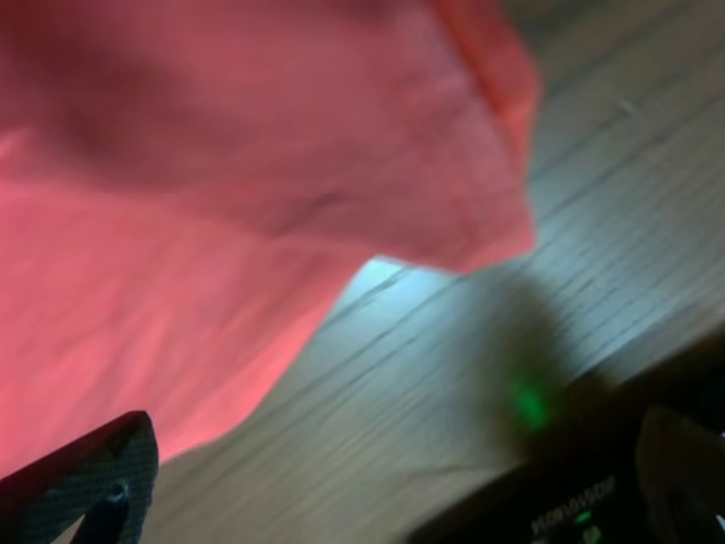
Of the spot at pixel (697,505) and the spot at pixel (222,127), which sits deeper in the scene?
The spot at pixel (222,127)
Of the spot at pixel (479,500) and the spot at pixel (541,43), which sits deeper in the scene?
The spot at pixel (479,500)
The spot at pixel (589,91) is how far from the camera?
Approximately 14.6 centimetres
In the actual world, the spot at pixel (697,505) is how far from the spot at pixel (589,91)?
Approximately 11.8 centimetres
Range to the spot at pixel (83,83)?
Approximately 13.8 centimetres
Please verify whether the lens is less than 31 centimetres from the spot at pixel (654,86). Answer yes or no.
Yes
